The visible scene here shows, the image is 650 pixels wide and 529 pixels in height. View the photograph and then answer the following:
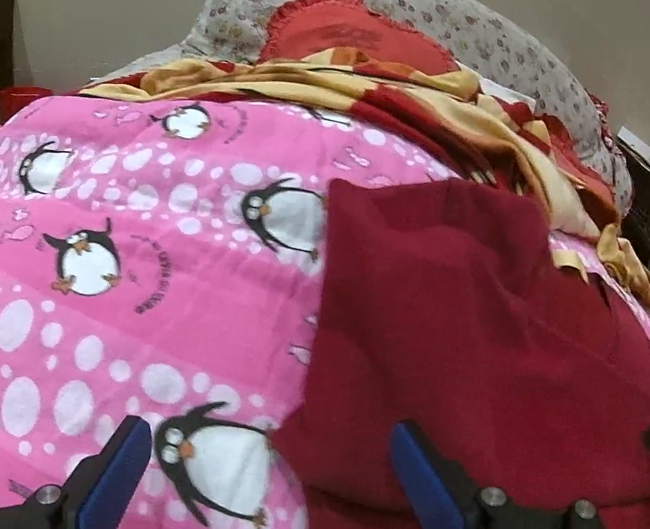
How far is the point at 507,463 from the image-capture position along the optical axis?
0.454 ft

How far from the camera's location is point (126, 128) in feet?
0.708

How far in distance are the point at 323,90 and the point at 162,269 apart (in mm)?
210

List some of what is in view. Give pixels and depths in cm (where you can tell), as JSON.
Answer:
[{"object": "red cushion", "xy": [353, 33], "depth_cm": 56.9}, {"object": "dark red garment", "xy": [457, 348]}, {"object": "pink penguin-print bedspread", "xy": [80, 290], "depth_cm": 13.3}]

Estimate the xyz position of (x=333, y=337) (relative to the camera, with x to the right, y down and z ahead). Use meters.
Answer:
(0.004, 0.034, 0.165)

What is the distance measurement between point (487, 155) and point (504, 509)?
31.0 centimetres

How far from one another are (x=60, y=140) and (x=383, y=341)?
10.32 inches

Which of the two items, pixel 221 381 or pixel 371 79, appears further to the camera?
pixel 371 79

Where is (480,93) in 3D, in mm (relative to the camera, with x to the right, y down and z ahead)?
(225, -247, 430)

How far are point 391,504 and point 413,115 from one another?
11.52 inches

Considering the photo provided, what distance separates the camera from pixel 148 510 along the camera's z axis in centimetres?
9.3

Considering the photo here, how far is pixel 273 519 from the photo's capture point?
0.361 feet

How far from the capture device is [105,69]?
97.9cm

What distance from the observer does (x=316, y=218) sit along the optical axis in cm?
20.8

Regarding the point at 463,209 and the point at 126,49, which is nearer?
the point at 463,209

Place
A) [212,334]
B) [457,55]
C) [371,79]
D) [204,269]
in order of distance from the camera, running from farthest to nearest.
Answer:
[457,55] > [371,79] > [204,269] > [212,334]

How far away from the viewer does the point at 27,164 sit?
192 millimetres

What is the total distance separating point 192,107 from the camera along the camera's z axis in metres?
0.235
